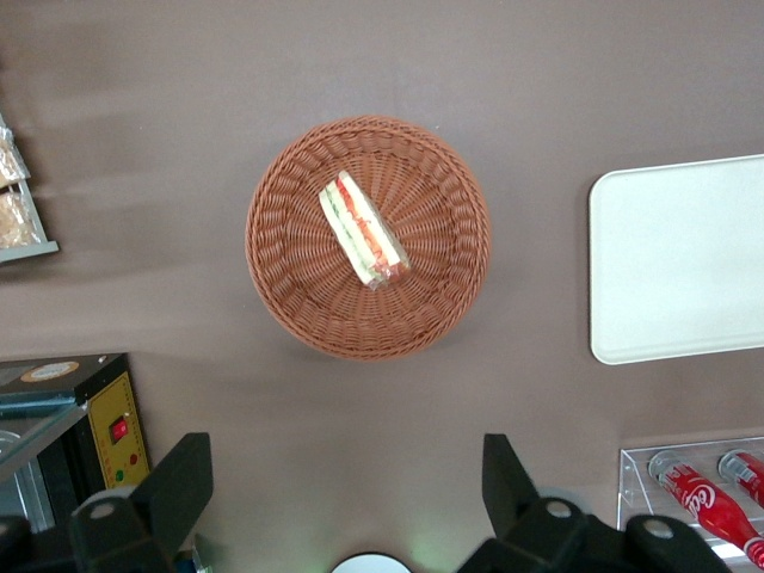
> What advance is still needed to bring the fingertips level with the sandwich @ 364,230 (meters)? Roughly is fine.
About 0.36 meters
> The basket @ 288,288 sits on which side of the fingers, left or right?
Left
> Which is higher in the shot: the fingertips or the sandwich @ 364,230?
The sandwich @ 364,230
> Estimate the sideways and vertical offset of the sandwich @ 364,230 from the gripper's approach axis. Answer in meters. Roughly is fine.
Left by 0.01 meters, up by 0.06 meters
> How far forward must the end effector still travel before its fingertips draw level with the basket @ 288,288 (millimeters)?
About 434 millimeters
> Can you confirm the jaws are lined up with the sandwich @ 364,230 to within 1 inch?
Nope
